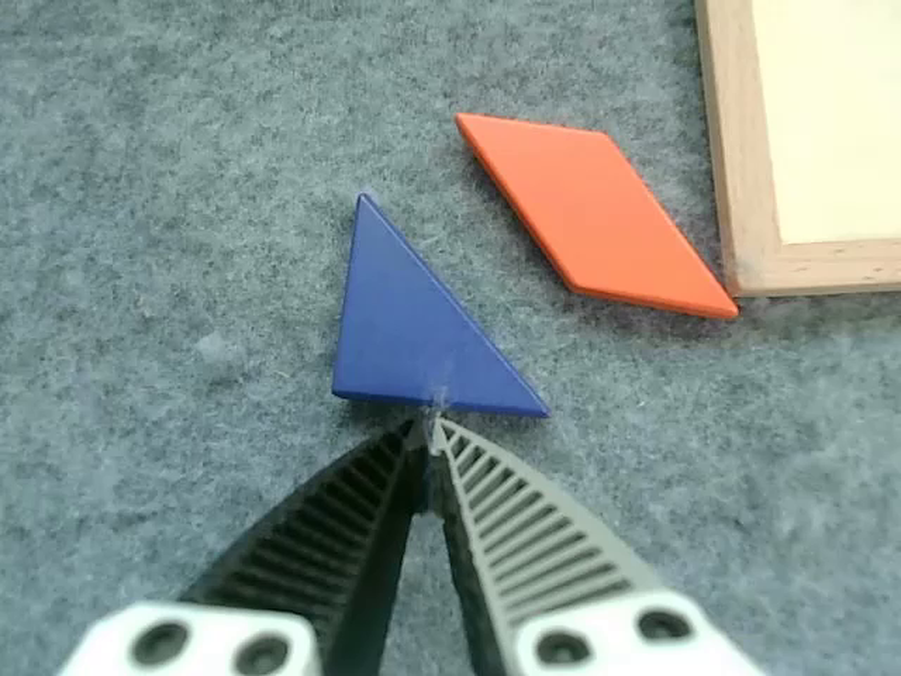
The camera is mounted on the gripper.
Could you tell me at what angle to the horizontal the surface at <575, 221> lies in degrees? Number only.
2
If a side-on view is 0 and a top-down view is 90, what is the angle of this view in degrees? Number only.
79
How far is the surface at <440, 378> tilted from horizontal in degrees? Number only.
2
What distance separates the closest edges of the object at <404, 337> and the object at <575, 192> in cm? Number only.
2.0
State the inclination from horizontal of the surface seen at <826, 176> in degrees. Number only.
2
